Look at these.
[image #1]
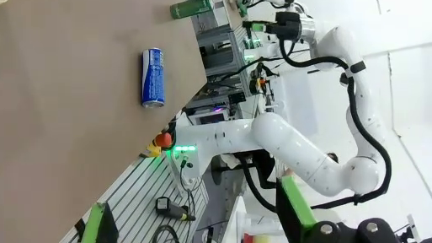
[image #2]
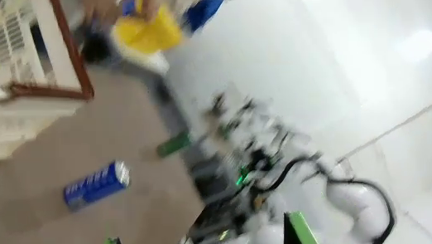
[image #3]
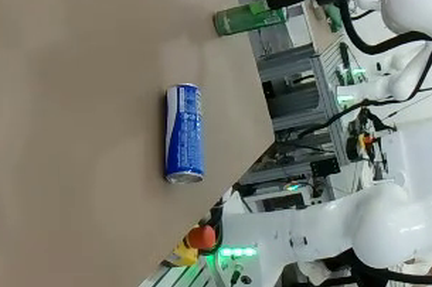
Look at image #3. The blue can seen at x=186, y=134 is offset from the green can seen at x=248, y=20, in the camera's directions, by 0.093 meters left, 0.233 meters down and 0.244 meters back.
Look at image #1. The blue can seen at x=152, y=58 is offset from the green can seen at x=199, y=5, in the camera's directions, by 0.124 meters left, 0.195 meters down and 0.212 meters back.
